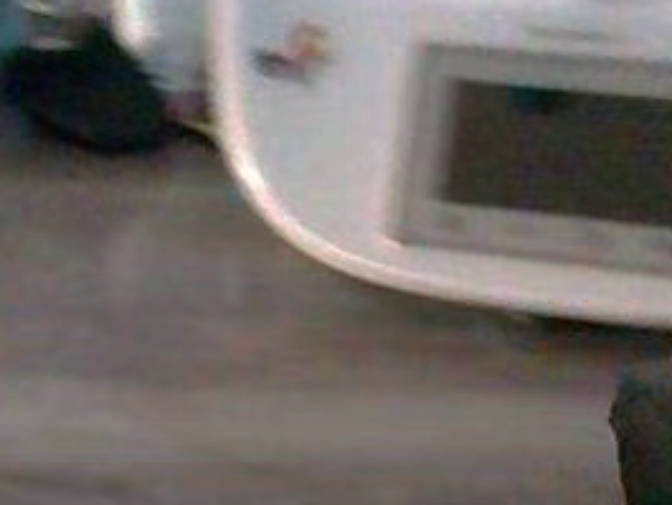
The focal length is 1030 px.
When the surface at (632, 171) and the surface at (620, 455) are compared by camera distance, the farther is the surface at (632, 171).
From where the picture was taken, the surface at (549, 224) is about 36.4 centimeters away.
When the surface at (36, 6) and the surface at (41, 229) are compared by distance to the camera, the closer is the surface at (41, 229).
The surface at (24, 85) appears at a camera distance of 56.5 centimeters.
The surface at (346, 409) has a depth from the camera of 31.5 centimeters.
The Euclidean distance from the surface at (41, 229) to the surface at (36, 6) measures 21.7 centimeters.
